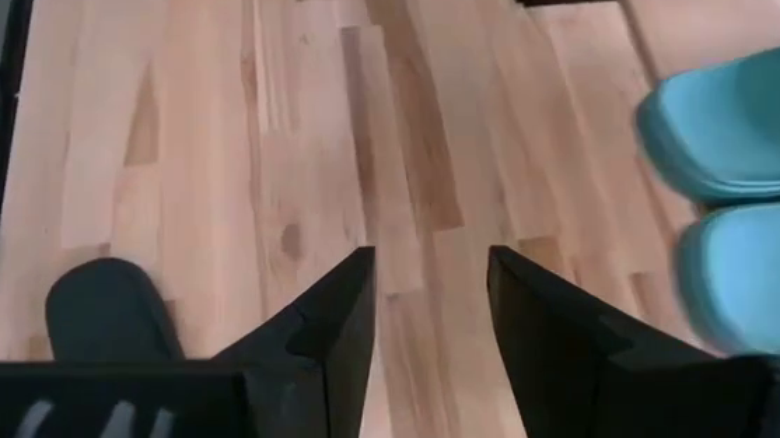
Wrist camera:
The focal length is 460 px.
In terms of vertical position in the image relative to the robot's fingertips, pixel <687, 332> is further down.
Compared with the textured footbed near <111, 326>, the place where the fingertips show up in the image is higher.
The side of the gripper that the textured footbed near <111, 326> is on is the left.
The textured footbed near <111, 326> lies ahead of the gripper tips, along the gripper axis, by 181 mm.
